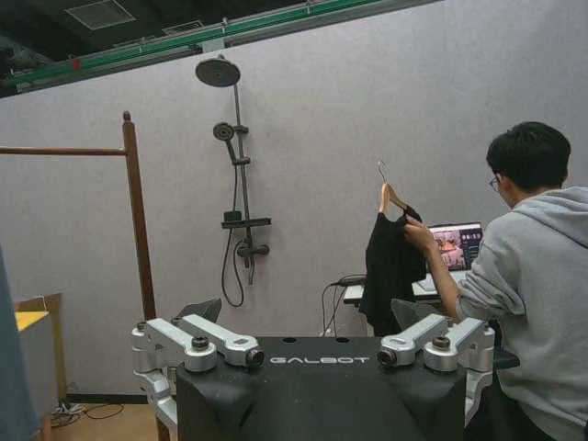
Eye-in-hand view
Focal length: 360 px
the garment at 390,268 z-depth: 97.8 cm
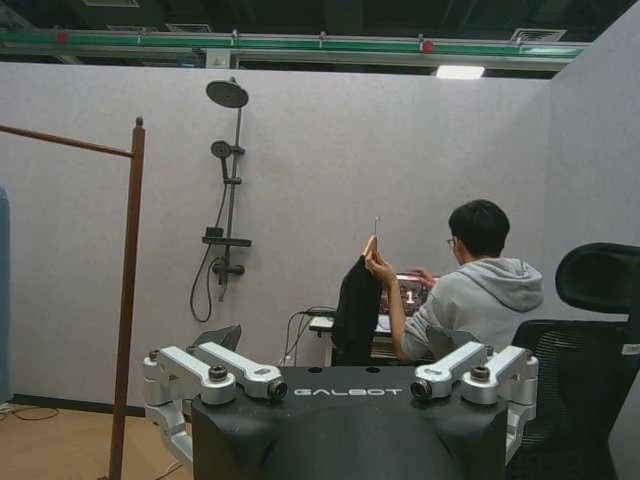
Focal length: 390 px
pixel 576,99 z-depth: 200.6 cm
